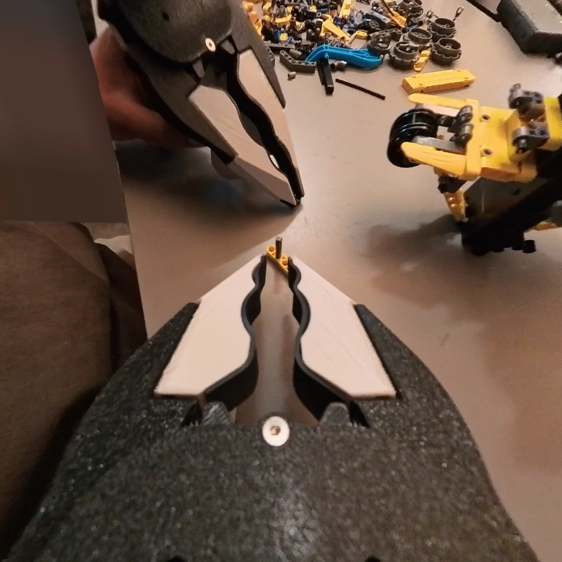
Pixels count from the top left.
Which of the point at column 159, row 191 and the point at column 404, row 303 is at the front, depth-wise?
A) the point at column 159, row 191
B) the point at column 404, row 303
B
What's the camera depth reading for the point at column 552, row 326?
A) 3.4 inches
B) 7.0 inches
B
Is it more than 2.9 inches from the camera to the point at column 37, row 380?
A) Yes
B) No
A
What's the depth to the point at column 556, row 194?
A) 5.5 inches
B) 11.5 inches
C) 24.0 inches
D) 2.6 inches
A
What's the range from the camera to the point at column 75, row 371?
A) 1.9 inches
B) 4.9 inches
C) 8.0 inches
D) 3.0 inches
B
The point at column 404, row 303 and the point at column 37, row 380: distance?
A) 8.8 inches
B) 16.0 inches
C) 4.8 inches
A
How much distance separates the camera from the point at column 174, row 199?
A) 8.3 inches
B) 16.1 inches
A
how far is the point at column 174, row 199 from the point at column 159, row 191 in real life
0.7 inches
